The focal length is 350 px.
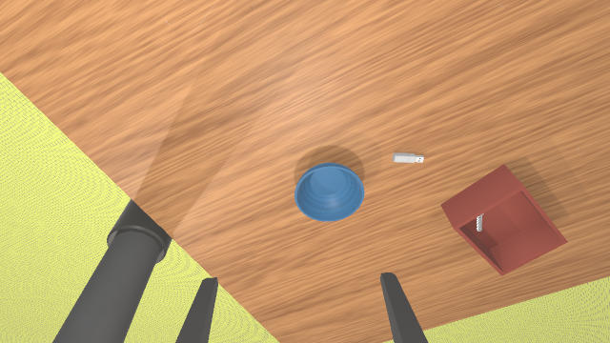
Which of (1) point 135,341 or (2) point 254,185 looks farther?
(1) point 135,341

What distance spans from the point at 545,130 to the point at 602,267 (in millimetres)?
349

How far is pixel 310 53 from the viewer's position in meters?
0.403

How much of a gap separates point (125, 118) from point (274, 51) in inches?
8.29

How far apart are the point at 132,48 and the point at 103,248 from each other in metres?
1.723

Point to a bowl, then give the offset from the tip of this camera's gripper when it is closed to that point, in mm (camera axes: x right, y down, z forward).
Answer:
(329, 192), offset (38, -9, 380)

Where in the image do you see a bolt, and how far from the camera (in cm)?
[479,223], 54.0 cm

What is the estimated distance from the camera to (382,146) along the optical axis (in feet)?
1.556

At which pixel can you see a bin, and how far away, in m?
[503, 224], 0.556 m

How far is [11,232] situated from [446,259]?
6.677ft

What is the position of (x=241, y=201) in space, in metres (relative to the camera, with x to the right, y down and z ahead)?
(-0.095, 0.045, 0.523)

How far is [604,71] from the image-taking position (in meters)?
0.423

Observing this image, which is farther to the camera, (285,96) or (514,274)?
(514,274)

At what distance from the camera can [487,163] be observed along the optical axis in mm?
494

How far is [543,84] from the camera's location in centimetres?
43.0

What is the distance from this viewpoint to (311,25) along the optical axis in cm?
38.6

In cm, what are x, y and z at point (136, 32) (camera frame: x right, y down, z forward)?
(-18.6, -15.4, 38.6)

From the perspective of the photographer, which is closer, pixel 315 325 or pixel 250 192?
pixel 250 192

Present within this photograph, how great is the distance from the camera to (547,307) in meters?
2.169

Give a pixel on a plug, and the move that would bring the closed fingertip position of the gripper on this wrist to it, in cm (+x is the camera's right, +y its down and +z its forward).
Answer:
(407, 157), offset (14.1, -5.9, 34.0)

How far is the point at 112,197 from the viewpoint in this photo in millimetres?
1618
